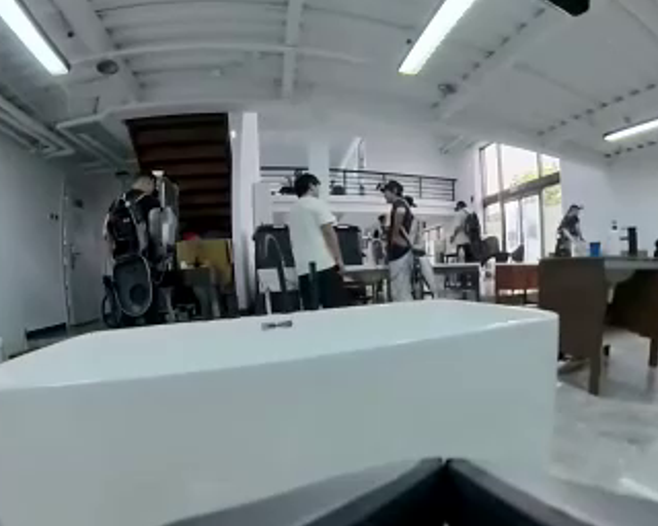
How far off is the white bathtub at (247, 395) from the point at (564, 261) in centimetres? Answer in a sentence. Not visible? Then just say 'not visible'.
Taking depth into account, the point at (564, 261) and the white bathtub at (247, 395) are 161.1 centimeters apart.
What distance separates the point at (537, 444) from the camera in centimetres? Answer in a sentence.
The distance from the camera to the point at (537, 444) comes out to 59.5 centimeters.
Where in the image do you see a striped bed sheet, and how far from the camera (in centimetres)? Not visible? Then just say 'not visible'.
not visible
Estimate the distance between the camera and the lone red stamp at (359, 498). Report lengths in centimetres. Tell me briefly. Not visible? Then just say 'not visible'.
not visible
